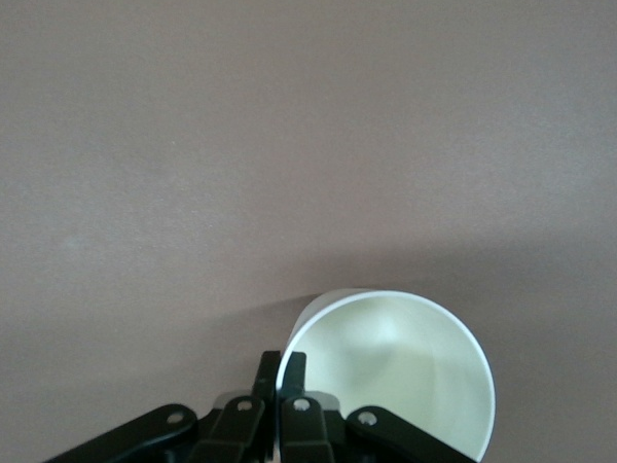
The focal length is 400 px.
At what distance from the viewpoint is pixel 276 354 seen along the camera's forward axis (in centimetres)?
15.7

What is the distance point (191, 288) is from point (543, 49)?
0.248 meters

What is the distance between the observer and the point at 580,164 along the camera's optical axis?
0.233 m

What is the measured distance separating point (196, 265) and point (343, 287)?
84mm

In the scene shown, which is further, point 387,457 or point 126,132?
point 126,132

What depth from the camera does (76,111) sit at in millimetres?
225

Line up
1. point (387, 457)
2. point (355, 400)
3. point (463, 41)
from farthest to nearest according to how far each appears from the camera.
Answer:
point (463, 41) → point (355, 400) → point (387, 457)

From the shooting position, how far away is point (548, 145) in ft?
0.766

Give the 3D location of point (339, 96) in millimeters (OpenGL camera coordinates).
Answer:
(18, 78, -230)

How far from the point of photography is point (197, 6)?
230 millimetres

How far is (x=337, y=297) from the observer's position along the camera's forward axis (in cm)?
16.3

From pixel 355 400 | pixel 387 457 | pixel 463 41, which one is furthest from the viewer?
pixel 463 41

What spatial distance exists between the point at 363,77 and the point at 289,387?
0.176 metres

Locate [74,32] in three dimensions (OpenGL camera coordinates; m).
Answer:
(-0.133, 0.113, -0.227)

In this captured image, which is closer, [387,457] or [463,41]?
[387,457]

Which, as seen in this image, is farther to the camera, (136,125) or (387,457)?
(136,125)

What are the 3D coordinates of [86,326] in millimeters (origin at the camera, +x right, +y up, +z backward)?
(-124, -53, -220)

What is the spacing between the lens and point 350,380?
0.215 metres

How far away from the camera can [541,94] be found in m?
0.234

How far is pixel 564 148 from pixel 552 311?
0.095 m

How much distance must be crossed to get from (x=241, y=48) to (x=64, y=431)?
23.7cm

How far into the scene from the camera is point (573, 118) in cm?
23.4

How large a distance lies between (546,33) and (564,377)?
202mm
